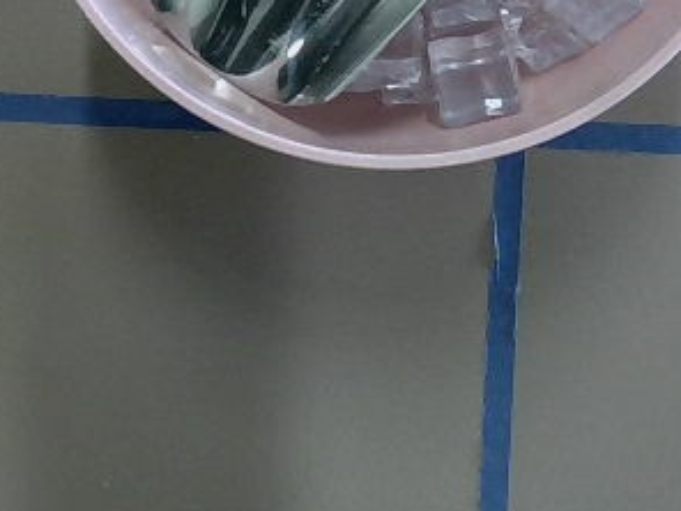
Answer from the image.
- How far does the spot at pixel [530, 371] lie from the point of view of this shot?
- 36.9 cm
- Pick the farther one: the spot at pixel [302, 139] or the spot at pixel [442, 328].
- the spot at pixel [442, 328]
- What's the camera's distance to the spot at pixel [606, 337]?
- 36.8 cm
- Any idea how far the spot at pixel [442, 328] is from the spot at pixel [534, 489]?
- 6.3 cm
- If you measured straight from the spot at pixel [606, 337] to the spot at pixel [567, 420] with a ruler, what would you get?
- 3.1 cm
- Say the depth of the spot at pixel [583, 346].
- 36.8 cm
